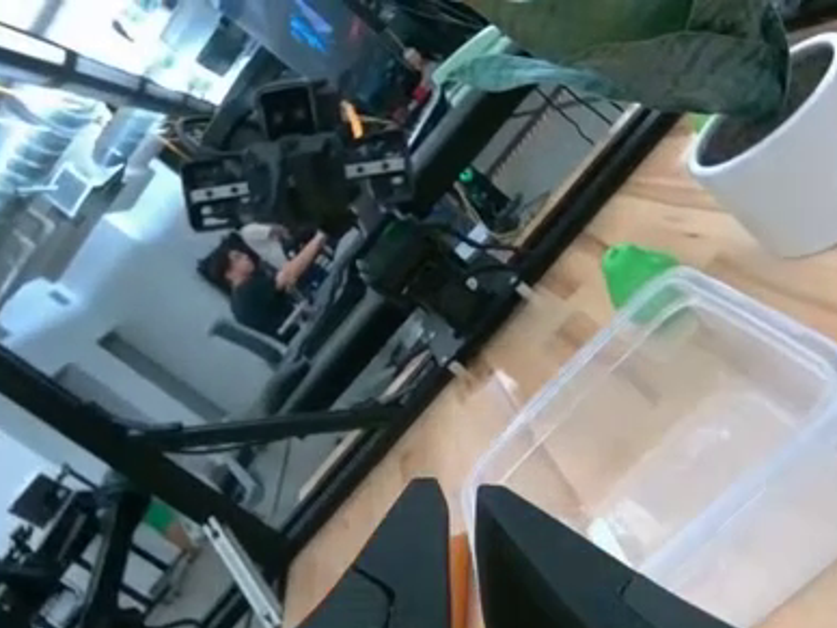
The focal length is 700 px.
**In image terms, is the potted plant left of the end effector?**
No

**What distance along the pointing axis separates the jaws from the potted plant in cm?**
27.2

**Determine the vertical component, in the gripper camera image, of the potted plant's offset from the gripper's pointing line. Answer in cm. Use signs: + is up.**
4.8

